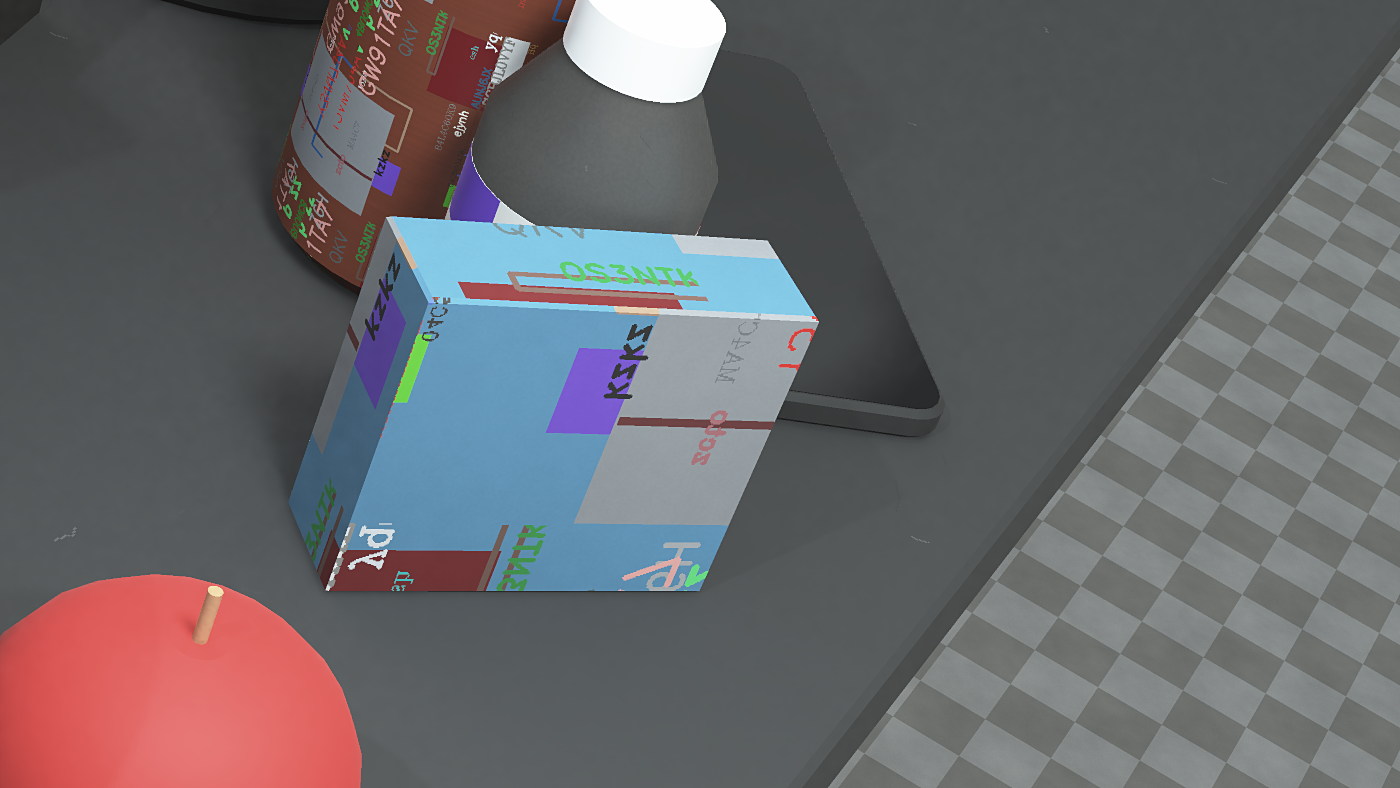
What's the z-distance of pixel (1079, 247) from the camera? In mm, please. Approximately 832 millimeters
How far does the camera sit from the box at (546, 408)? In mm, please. Approximately 603 millimeters
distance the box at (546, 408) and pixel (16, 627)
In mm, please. Approximately 132 millimeters
